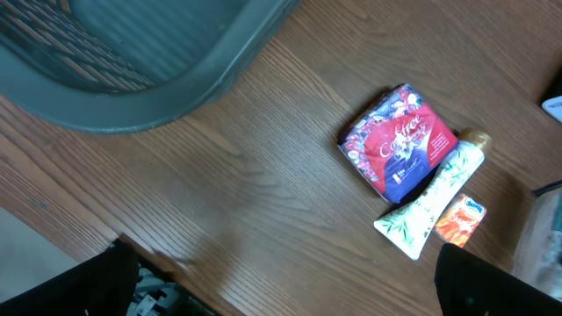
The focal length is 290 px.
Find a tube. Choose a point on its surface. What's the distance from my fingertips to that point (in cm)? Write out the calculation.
Where the fingertips would meet: at (279, 260), depth ≈ 9.5 cm
Tube: at (407, 225), depth ≈ 40.7 cm
Forward = object depth - fingertip depth = 40.7 - 9.5 = 31.2 cm
Right of the fingertips ≈ 17.9 cm
Down from the fingertips ≈ 6.1 cm
Distance = √(forward² + right² + down²) = √(31.2² + 17.9² + 6.1²) = 36.5 cm
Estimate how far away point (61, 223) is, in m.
0.394
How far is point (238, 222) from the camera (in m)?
0.422
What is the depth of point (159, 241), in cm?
41.0
